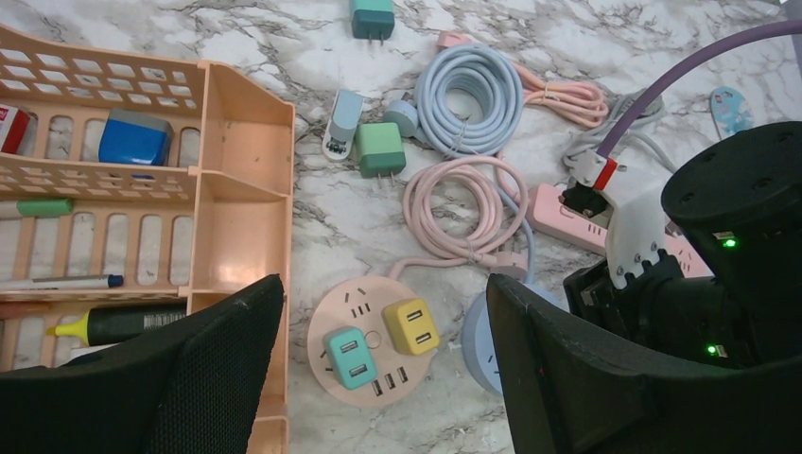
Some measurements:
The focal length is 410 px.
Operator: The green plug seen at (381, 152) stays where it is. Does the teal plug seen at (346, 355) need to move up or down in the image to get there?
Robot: Up.
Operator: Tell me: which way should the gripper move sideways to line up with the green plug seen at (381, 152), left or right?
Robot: Left.
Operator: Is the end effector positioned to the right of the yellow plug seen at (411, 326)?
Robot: No.
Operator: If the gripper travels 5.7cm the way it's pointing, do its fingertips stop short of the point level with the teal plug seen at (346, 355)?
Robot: No.
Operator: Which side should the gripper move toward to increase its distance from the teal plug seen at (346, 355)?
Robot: Right.
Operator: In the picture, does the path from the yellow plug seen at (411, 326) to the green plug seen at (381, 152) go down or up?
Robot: Up.
